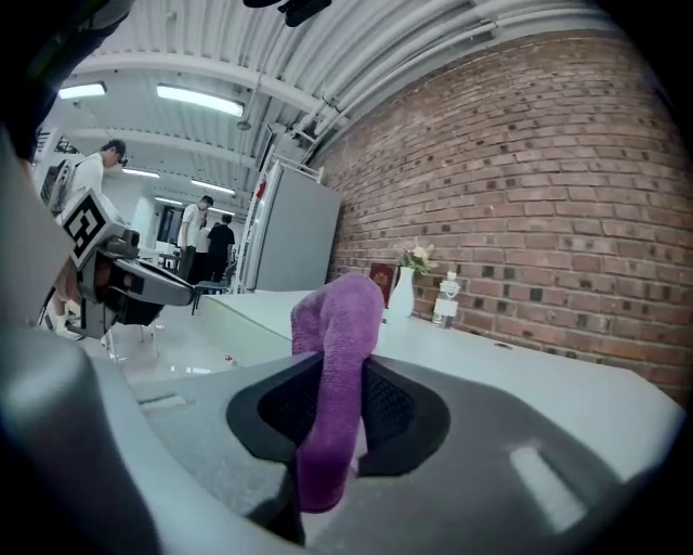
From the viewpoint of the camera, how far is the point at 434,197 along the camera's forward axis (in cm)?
68.7

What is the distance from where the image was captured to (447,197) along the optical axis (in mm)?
634

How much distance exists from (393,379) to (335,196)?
51.37 inches

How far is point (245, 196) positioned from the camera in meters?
3.645

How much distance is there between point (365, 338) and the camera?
0.095 m

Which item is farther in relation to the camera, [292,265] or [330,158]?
[330,158]

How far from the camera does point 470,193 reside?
1.801 ft

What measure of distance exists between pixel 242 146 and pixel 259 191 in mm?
2493

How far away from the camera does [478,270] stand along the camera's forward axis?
1.675 feet

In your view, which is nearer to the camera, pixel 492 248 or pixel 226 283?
pixel 492 248

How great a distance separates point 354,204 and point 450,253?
82.2 centimetres

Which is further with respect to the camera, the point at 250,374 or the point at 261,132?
the point at 261,132

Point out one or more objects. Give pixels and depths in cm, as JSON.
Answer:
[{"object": "cloth", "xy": [336, 348], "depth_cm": 9.0}]

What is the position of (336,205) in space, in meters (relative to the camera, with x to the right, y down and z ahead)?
(-0.053, -0.524, 1.211)

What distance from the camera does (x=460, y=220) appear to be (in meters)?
0.583

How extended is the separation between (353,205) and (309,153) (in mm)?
1566

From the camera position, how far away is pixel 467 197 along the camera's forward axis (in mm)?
561

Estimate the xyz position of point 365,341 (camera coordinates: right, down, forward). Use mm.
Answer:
(14, 41, 94)
